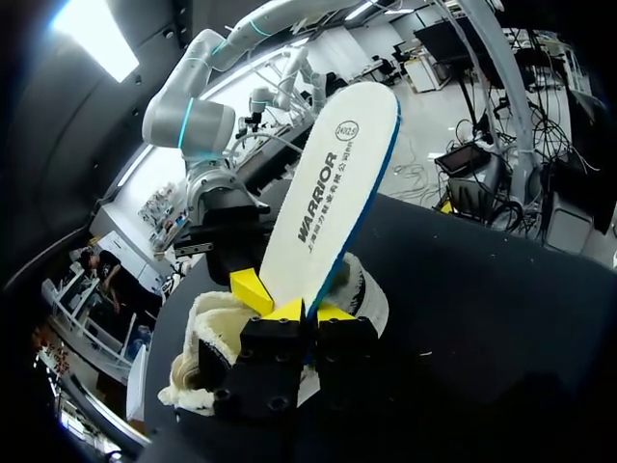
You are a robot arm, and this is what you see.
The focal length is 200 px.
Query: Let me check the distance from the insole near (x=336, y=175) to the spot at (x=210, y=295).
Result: 12.6 centimeters
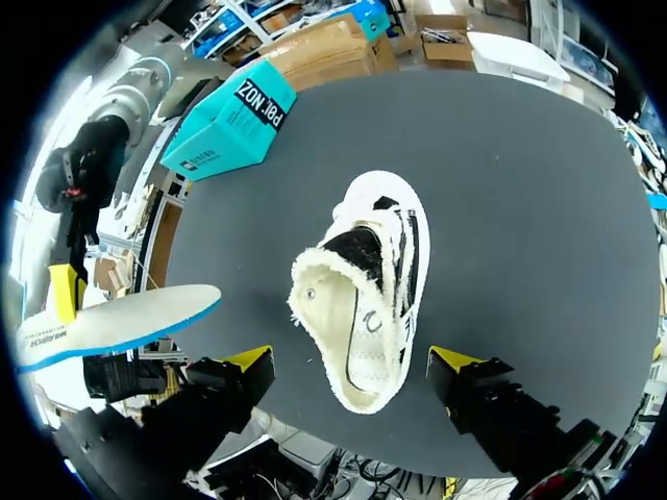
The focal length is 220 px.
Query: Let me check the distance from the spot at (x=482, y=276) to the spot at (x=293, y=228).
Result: 26.2 centimeters
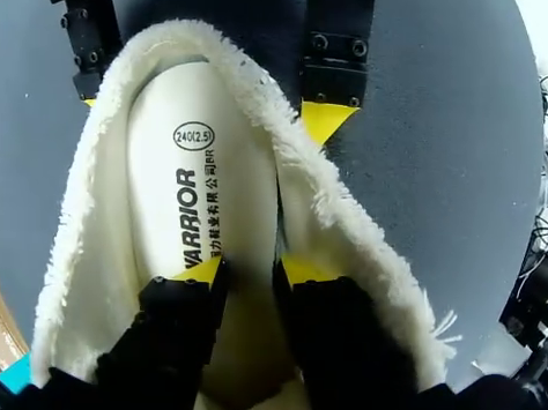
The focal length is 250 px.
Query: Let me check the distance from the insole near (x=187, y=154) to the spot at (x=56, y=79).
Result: 13.8 centimeters
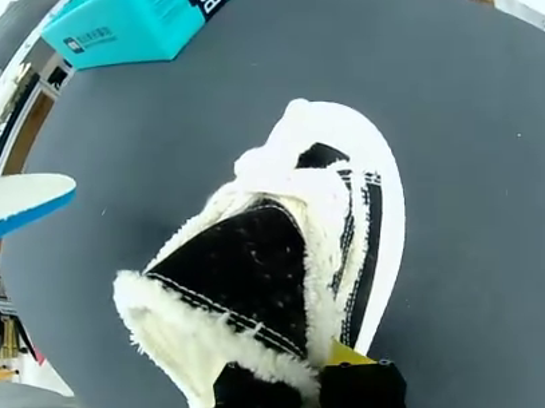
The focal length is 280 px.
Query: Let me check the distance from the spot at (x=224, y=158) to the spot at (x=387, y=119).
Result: 15.0 centimeters
